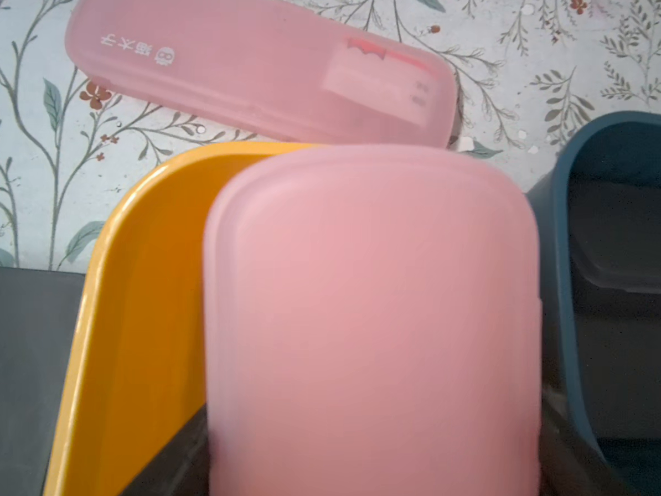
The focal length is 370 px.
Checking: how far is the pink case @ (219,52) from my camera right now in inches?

8.3

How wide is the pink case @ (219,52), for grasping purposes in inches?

3.1

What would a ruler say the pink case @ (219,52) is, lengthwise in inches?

8.7

